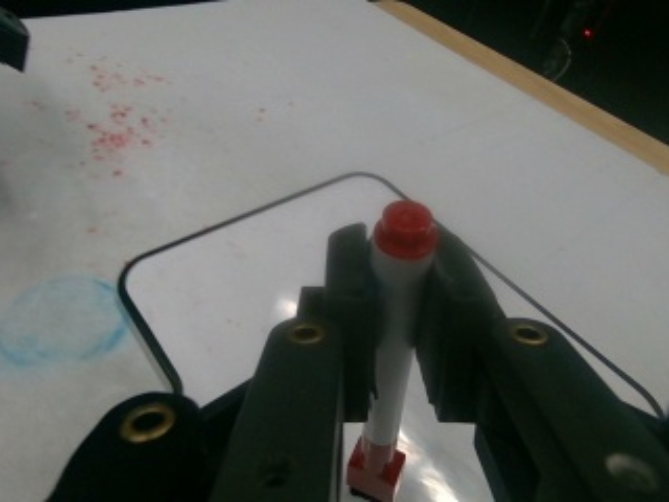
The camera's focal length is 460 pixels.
Depth reading at the whiteboard at column 226, row 283? Answer in a sentence.
The estimated depth of the whiteboard at column 226, row 283 from the camera is 0.210 m.
Depth reading at the point at column 320, row 174? Answer in a sentence.
The estimated depth of the point at column 320, row 174 from the camera is 0.280 m.
Depth reading at the point at column 540, row 40? Answer in a sentence.
The estimated depth of the point at column 540, row 40 from the camera is 1.591 m.
Depth reading at the point at column 47, row 308? Answer in a sentence.
The estimated depth of the point at column 47, row 308 from the camera is 0.194 m.
Depth reading at the point at column 557, row 28? Answer in a sentence.
The estimated depth of the point at column 557, row 28 from the camera is 1.580 m.
Depth reading at the point at column 536, row 413? Answer in a sentence.
The estimated depth of the point at column 536, row 413 from the camera is 0.056 m.
Which is the more faraway one, the point at column 51, row 260 or the point at column 327, row 444? Answer in a sentence.
Between the point at column 51, row 260 and the point at column 327, row 444, the one lying at greater depth is the point at column 51, row 260.
